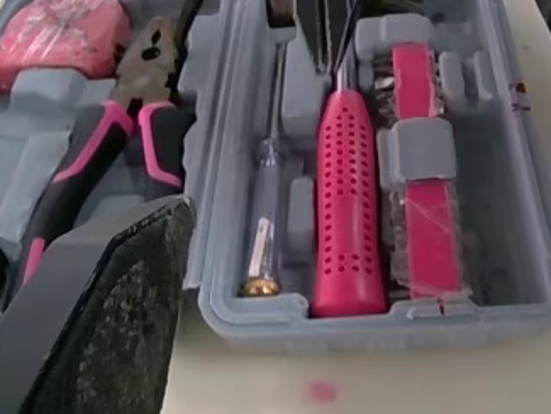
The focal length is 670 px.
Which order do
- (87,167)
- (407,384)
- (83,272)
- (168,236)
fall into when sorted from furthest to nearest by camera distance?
1. (87,167)
2. (407,384)
3. (168,236)
4. (83,272)

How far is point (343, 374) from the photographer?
0.205 meters

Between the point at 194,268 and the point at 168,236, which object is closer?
the point at 168,236

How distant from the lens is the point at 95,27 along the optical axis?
30.3 cm

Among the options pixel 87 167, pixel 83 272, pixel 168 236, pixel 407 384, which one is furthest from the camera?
pixel 87 167

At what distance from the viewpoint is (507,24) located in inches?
10.72

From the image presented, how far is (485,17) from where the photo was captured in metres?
0.276

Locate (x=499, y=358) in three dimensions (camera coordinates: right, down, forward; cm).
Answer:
(6.7, 4.6, 19.9)

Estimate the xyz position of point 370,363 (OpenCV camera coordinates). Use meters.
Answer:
(0.029, 0.047, 0.205)

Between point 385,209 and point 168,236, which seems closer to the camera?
point 168,236

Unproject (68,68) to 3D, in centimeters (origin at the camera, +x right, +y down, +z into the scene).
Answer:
(-8.8, -6.0, 29.3)

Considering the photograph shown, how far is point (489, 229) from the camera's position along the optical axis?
0.218m

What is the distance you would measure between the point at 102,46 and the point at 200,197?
0.109 m

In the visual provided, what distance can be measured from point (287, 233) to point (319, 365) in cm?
4.4

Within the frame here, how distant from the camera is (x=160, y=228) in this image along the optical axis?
0.293 ft

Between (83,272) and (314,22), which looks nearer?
(83,272)

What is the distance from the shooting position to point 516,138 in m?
0.233

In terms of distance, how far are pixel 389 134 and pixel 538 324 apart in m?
0.090

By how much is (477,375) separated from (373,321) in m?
0.035

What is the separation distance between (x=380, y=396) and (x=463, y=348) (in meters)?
0.029

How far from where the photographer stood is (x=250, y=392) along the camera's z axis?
206 millimetres

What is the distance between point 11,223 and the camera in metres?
0.246

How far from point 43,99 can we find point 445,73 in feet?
0.540
